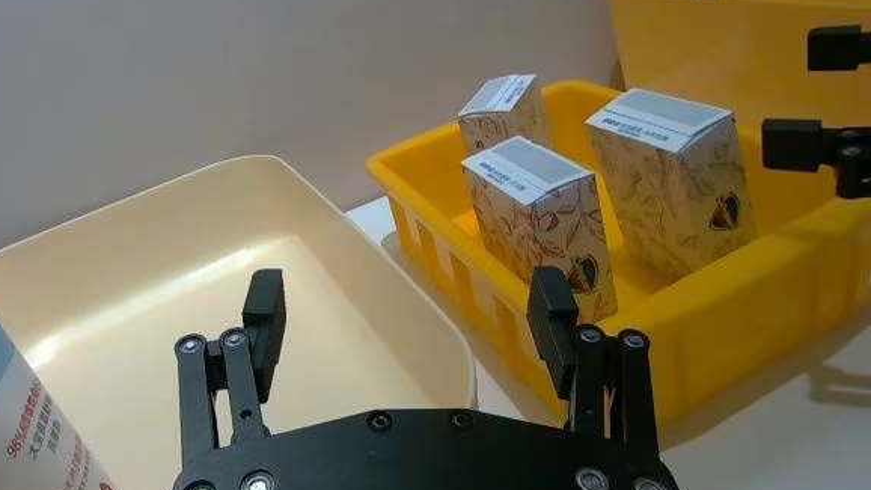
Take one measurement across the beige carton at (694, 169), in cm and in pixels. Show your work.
True size ≈ 7.0 cm
Edge pixels: (612, 199), (740, 154)
Size in the image = √((740 − 612)² + (199 − 154)²) = 136 px
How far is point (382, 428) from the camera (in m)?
0.12
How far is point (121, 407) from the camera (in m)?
0.35
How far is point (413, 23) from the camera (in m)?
0.49
